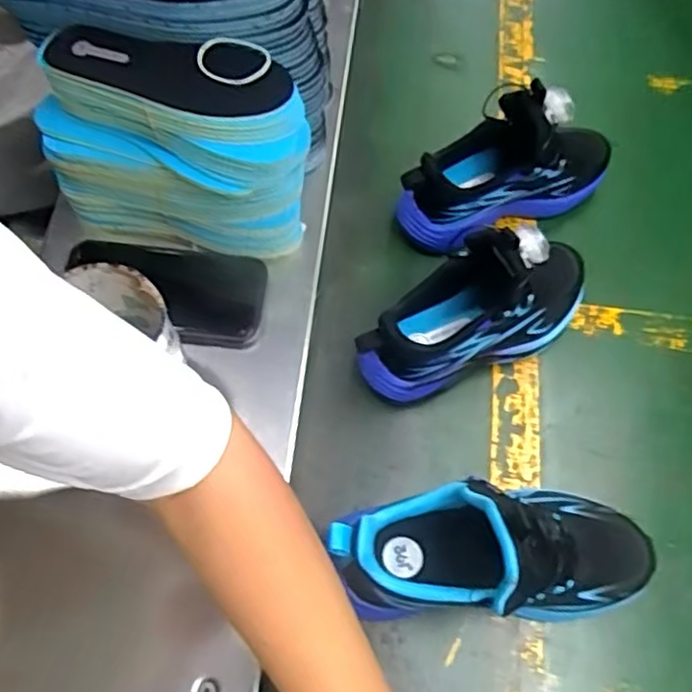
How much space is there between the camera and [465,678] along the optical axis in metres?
0.465

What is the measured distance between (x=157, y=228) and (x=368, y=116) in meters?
0.250

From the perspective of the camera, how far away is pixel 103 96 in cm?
47.1

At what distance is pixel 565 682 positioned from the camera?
1.530 ft

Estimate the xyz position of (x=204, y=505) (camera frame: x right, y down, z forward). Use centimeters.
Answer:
(-6.6, 7.4, 31.1)

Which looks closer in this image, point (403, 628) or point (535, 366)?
point (403, 628)

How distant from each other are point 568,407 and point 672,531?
0.120 meters

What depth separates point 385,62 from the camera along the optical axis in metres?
0.716

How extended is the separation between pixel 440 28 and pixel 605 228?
0.966ft

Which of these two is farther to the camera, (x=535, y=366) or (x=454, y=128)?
(x=454, y=128)

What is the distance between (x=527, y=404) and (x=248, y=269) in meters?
0.259

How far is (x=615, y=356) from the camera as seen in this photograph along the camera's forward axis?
1.893 ft

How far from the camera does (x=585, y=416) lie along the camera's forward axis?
0.553m

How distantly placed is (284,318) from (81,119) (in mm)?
252

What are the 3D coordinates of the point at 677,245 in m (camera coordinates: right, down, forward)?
(0.316, -0.096, 0.638)

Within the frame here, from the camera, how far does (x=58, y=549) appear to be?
1.945 feet

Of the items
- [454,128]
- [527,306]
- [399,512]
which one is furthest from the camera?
[454,128]

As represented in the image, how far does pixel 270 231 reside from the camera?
1.804 ft

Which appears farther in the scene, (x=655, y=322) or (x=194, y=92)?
(x=655, y=322)

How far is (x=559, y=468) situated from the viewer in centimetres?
53.3

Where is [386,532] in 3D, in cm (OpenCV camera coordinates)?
(2.9, 13.1, 46.7)

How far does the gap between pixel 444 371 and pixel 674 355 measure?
0.219m

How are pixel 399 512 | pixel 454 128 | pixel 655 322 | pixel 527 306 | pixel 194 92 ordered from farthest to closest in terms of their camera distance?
pixel 454 128, pixel 655 322, pixel 527 306, pixel 194 92, pixel 399 512
